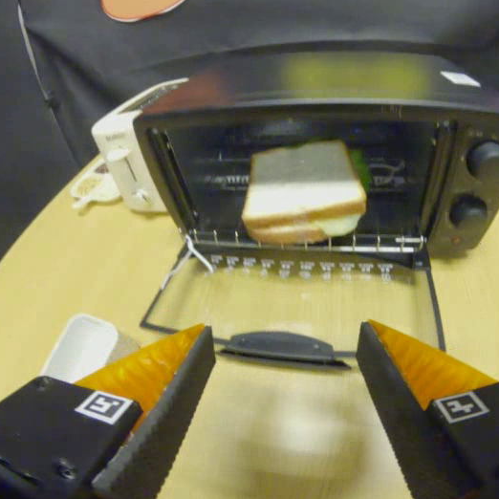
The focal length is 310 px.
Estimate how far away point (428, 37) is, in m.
0.51
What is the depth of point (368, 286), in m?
0.30
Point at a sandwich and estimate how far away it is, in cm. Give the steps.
Pixel: (304, 207)
Opposite edges: (245, 203), (361, 184)
Apparent size = √((361 − 245)² + (203 − 184)²) = 118 px
Physical size ≈ 9.4 cm
Depth = focal length × physical size / apparent size = 310 × 9.4 / 118 = 24.7 cm
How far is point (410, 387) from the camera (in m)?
0.09
